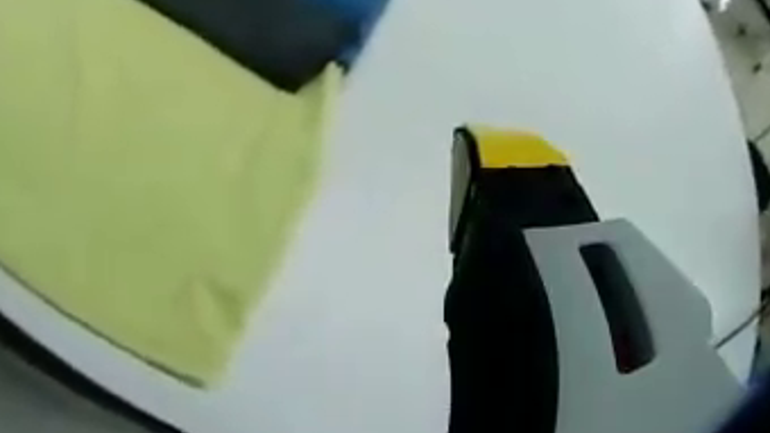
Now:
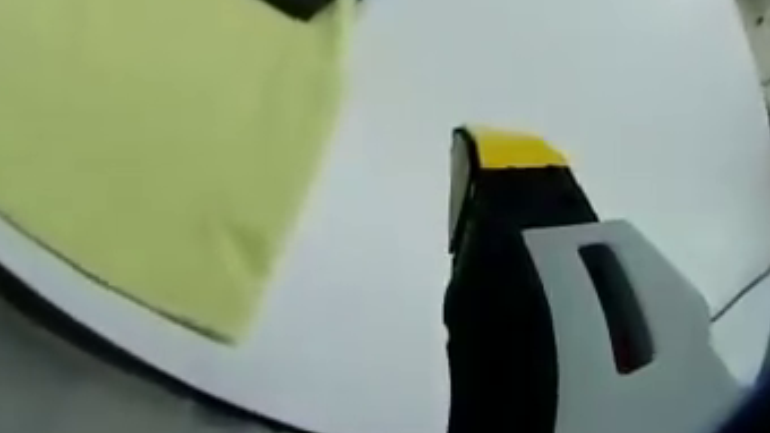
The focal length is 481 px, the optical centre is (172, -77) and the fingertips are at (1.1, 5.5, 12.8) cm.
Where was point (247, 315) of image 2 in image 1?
[221, 364]
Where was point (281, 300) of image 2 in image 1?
[254, 352]
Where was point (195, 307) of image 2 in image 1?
[173, 354]
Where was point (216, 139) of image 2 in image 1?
[200, 202]
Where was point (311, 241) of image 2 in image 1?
[287, 298]
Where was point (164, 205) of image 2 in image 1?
[148, 261]
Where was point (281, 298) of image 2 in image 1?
[254, 350]
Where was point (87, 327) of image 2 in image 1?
[71, 367]
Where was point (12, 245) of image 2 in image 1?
[2, 288]
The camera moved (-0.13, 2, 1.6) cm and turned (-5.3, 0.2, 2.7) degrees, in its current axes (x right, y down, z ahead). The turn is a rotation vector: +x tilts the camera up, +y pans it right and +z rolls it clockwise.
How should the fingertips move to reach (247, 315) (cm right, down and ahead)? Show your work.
Match in image 1: (221, 364)
Lens distortion: too large to triangulate
Estimated depth ≈ 16.5 cm
Right of the camera ≈ 3.5 cm
Down from the camera ≈ 18.1 cm
Offset = (right, down, depth) - fingertips = (3.5, 18.1, 16.5) - (1.1, 5.5, 12.8) = (2.4, 12.6, 3.7) cm
Between the fingers? no
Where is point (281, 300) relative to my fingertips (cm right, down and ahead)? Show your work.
Match in image 1: (254, 352)
Lens distortion: too large to triangulate
Estimated depth ≈ 17.1 cm
Right of the camera ≈ 5.2 cm
Down from the camera ≈ 17.8 cm
Offset = (right, down, depth) - fingertips = (5.2, 17.8, 17.1) - (1.1, 5.5, 12.8) = (4.1, 12.3, 4.3) cm
Between the fingers? no
